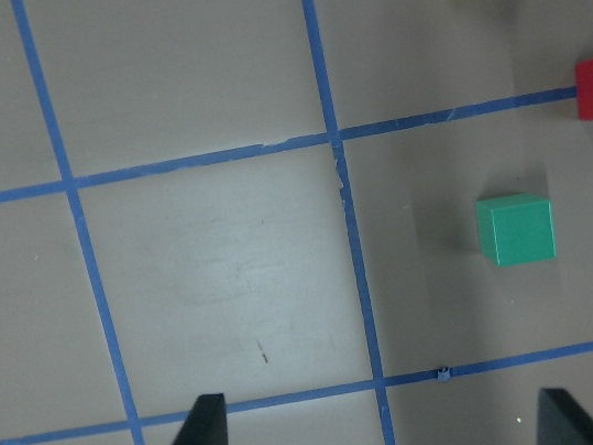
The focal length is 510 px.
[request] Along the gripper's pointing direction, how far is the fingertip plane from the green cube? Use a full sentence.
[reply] Measured along the approach axis, the fingertips are short of the green cube by 26.5 cm.
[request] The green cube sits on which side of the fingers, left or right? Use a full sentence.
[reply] With the gripper as reference, the green cube sits to the right.
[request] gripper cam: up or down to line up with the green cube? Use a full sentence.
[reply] In the gripper's camera frame, the direction toward the green cube is up.
